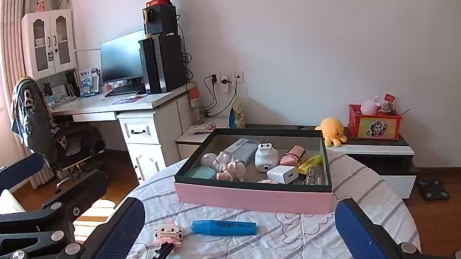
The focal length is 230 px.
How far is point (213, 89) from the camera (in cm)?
161.6
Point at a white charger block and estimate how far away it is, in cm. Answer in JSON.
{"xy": [282, 173], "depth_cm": 41.4}
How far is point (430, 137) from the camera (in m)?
1.285
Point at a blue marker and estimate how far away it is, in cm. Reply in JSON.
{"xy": [208, 227], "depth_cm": 33.5}
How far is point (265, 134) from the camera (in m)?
0.577
